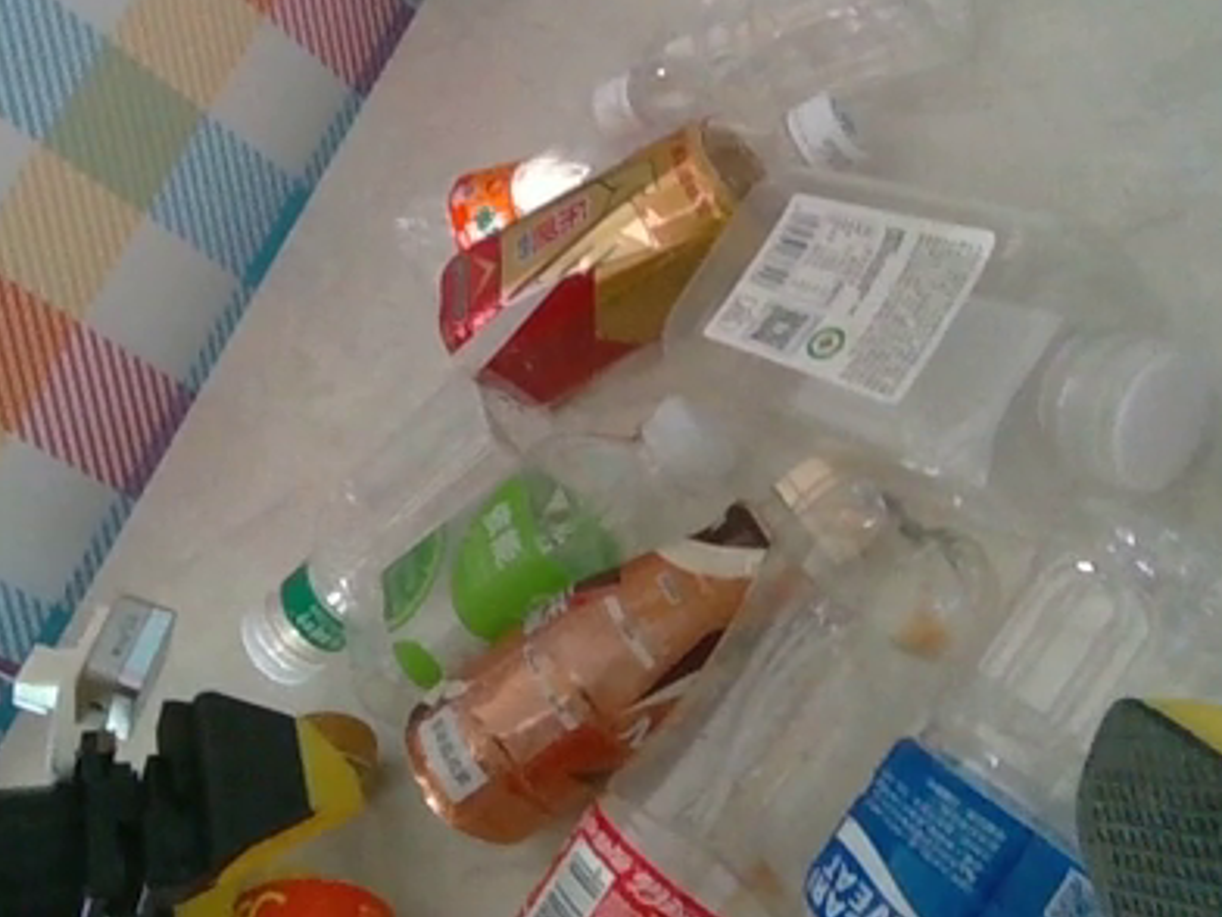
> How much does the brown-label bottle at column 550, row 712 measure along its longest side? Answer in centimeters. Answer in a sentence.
The maximum extent of the brown-label bottle at column 550, row 712 is roughly 12.6 centimeters.
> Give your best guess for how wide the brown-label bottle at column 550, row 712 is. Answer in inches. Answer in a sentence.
A grasp on the brown-label bottle at column 550, row 712 requires a jaw opening of about 1.8 inches.
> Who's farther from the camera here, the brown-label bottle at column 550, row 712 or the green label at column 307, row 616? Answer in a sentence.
Between the brown-label bottle at column 550, row 712 and the green label at column 307, row 616, the one lying at greater depth is the green label.
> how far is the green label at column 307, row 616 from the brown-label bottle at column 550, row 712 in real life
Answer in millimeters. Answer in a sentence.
A straight line from the brown-label bottle at column 550, row 712 to the green label at column 307, row 616 would be 172 millimeters long.
